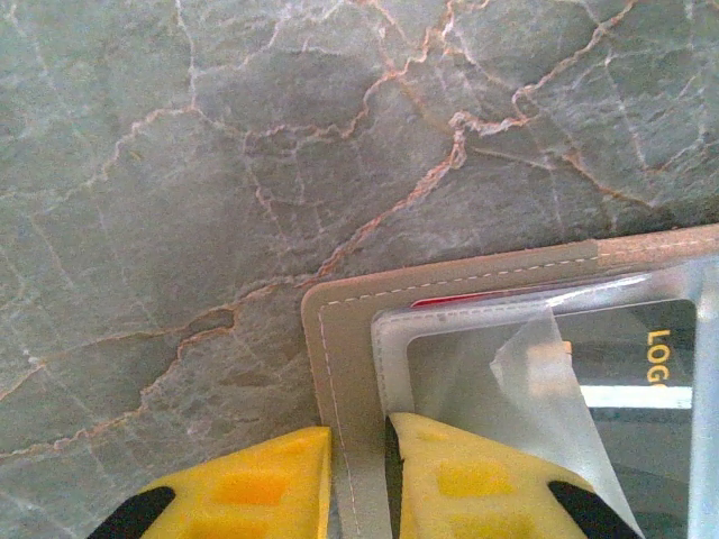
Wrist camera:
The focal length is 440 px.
Input: i need the depth for point [343, 120]
Give it in millimetres. Use a full sentence.
Output: The estimated depth of point [343, 120] from the camera is 76 millimeters.
Input: i need the depth for point [193, 372]
Give it in millimetres. Use a full sentence.
Output: The estimated depth of point [193, 372] from the camera is 87 millimeters.
Input: i need the depth for point [398, 374]
Give it in millimetres. Use a full sentence.
Output: The estimated depth of point [398, 374] from the camera is 87 millimeters.
Input: i need the depth for point [212, 366]
Give it in millimetres. Use a full sentence.
Output: The estimated depth of point [212, 366] from the camera is 87 millimeters.
Input: i need the depth for point [682, 62]
Give it in millimetres. Use a full sentence.
Output: The estimated depth of point [682, 62] from the camera is 82 millimeters.
Input: i need the depth for point [667, 326]
Give it in millimetres. Use a full sentence.
Output: The estimated depth of point [667, 326] from the camera is 84 millimeters.
